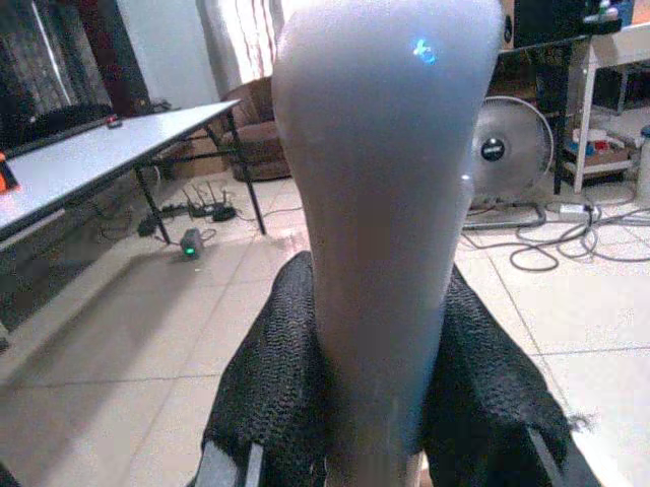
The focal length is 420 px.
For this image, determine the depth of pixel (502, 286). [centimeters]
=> 127
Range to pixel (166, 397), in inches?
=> 44
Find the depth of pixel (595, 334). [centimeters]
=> 104
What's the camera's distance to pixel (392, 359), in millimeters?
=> 60
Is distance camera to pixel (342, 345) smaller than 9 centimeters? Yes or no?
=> Yes.
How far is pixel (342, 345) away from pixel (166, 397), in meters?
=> 1.21
